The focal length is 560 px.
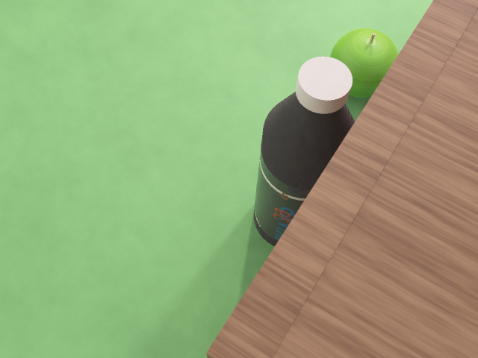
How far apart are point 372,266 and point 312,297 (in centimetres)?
2.3

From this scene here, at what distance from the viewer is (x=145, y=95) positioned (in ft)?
1.751

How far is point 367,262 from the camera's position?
0.616 feet

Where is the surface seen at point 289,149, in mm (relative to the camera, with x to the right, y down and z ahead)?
(31, -18, 339)

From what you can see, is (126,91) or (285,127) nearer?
(285,127)

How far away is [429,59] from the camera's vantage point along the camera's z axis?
0.227 m

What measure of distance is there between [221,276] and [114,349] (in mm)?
100

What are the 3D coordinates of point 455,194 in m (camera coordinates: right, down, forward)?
(0.078, 0.005, 0.200)

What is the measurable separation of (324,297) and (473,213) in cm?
6.3

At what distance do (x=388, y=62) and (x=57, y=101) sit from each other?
307 mm

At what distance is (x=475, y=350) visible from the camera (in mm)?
175

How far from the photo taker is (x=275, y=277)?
0.604ft

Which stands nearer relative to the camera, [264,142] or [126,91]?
[264,142]

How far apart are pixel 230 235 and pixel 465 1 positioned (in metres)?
0.281

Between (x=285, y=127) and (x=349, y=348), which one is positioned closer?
(x=349, y=348)

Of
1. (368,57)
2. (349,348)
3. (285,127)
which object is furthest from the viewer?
(368,57)

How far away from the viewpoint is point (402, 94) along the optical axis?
21.9 cm

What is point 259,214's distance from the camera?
442 mm

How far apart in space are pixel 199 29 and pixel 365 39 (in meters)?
0.175

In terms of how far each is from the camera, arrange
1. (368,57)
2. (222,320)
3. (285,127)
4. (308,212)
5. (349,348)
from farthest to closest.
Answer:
(368,57)
(222,320)
(285,127)
(308,212)
(349,348)

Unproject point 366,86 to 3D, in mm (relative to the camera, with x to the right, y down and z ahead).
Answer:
(114, -83, 500)

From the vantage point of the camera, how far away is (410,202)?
0.198 meters

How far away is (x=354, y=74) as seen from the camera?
49.6cm
